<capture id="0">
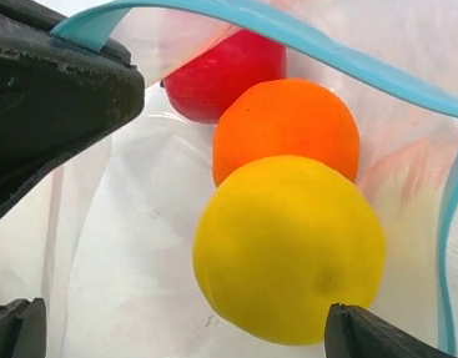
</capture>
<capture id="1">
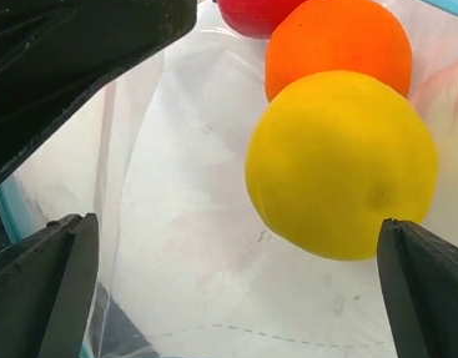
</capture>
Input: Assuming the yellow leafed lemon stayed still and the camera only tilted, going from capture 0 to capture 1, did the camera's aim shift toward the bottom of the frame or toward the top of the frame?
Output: Toward the bottom of the frame.
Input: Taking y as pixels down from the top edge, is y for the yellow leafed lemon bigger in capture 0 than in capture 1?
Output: Yes.
